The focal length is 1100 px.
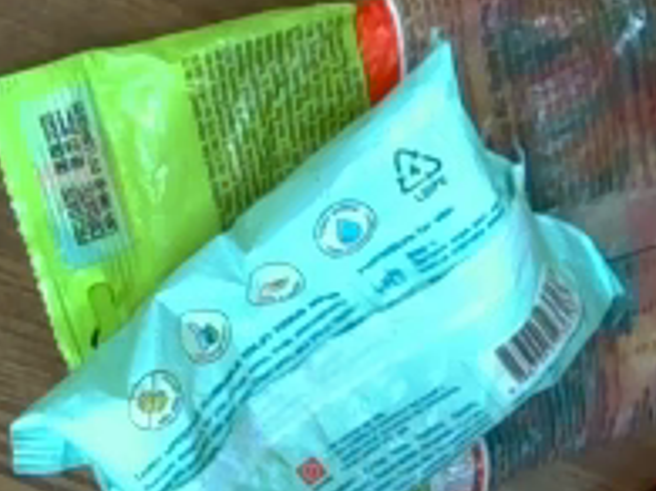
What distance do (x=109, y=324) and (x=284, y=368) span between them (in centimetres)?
4.0

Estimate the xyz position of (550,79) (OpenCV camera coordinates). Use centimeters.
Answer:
(4.6, -3.6, 25.7)

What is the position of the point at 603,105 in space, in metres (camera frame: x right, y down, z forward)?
(0.058, -0.031, 0.262)

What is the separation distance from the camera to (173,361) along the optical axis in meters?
0.226

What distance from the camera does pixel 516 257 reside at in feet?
0.773

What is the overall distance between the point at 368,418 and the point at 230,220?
0.052 m

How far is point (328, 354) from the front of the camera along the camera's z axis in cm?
23.8

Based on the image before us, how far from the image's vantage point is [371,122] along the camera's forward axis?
22.4 centimetres

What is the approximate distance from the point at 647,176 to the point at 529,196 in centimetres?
2.7

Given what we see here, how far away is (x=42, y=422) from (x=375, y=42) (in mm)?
107

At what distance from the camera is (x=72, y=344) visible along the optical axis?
0.242 meters

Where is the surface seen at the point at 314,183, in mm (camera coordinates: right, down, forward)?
(-4, -12, 226)

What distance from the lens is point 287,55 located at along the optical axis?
0.779 ft

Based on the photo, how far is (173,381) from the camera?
22.5 cm

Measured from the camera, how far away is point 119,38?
0.780 feet

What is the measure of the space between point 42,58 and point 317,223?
0.069 metres

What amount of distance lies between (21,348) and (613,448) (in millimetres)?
167

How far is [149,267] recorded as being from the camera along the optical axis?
24.2 centimetres
